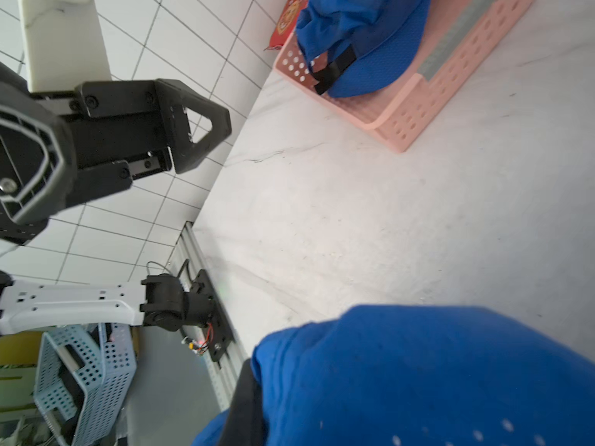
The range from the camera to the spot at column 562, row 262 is 24.1 cm.
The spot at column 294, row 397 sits 7.3 cm from the camera.
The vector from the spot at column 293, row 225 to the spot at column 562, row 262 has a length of 31.0 cm.
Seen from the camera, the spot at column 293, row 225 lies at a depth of 45.6 cm.
